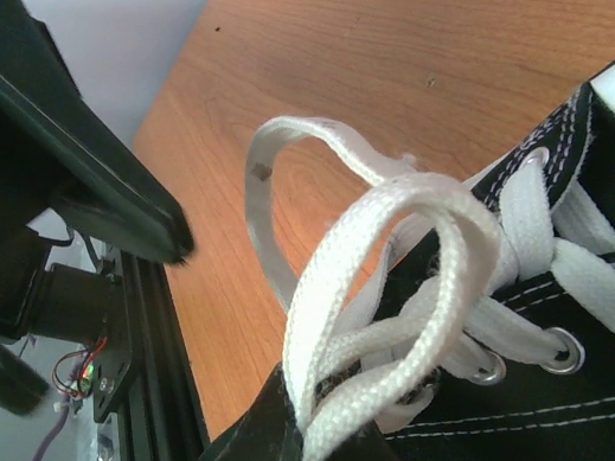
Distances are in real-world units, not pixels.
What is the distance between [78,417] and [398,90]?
1.258 feet

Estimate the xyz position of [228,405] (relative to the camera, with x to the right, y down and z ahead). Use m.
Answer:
(-0.040, 0.088, 0.235)

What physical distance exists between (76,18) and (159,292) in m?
0.408

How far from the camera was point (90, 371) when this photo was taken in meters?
0.399

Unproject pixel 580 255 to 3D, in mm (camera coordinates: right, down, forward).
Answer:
(51, 5, 87)

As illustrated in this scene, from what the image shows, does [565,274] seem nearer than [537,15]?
Yes

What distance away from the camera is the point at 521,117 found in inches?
6.18

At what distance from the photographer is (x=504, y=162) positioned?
115 mm

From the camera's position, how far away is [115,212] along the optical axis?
4.21 inches

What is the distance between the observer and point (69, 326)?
1.253ft

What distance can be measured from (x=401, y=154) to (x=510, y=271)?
0.366 feet

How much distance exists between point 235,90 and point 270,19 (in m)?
0.065

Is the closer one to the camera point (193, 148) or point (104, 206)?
point (104, 206)

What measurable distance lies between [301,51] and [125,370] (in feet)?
0.846

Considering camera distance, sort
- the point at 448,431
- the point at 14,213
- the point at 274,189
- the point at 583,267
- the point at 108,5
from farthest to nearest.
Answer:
the point at 108,5
the point at 274,189
the point at 14,213
the point at 448,431
the point at 583,267

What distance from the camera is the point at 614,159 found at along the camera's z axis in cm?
9.0

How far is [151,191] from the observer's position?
0.300 ft

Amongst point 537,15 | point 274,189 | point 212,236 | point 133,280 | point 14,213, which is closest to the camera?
point 14,213

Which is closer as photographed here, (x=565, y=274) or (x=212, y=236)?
(x=565, y=274)

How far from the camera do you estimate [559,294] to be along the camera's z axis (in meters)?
0.091

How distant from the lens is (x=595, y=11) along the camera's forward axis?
0.488 feet

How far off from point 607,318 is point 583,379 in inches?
0.56

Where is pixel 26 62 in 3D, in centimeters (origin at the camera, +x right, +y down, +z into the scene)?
(-5.9, -3.5, 9.5)
